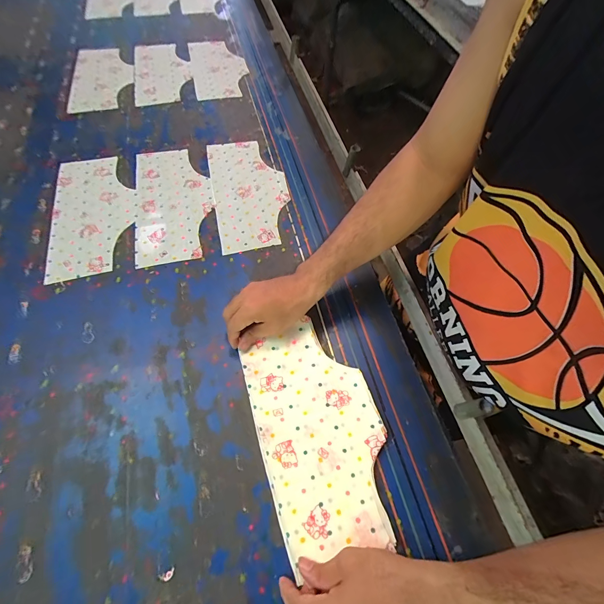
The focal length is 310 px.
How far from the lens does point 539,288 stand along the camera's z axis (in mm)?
242

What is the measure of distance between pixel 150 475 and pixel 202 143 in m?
0.678

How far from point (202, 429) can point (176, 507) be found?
0.296 feet

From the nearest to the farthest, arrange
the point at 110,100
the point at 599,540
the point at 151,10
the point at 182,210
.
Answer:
the point at 599,540 → the point at 182,210 → the point at 110,100 → the point at 151,10

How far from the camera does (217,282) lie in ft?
1.745

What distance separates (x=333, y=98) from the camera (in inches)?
87.90

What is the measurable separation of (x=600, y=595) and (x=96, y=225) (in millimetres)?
815

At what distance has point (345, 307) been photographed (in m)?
0.514

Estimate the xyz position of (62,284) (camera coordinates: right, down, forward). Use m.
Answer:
(-0.408, -0.030, 0.523)

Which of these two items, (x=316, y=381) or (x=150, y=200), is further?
(x=150, y=200)

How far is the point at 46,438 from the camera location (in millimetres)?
411

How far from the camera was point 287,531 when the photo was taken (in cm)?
35.6

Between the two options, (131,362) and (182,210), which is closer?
(131,362)

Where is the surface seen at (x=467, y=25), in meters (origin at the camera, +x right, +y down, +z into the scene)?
(0.560, -0.933, 1.036)

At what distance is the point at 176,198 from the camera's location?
619mm

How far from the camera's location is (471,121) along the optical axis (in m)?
0.298

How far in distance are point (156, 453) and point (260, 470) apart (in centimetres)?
14.0

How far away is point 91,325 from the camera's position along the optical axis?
1.579 feet

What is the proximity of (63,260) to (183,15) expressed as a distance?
1.082 meters

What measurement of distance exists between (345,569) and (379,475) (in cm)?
11.6

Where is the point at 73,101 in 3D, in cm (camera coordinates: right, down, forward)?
(-58.9, -51.6, 79.1)

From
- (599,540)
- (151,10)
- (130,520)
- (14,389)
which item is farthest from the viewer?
(151,10)

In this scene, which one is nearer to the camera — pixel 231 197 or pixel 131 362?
pixel 131 362
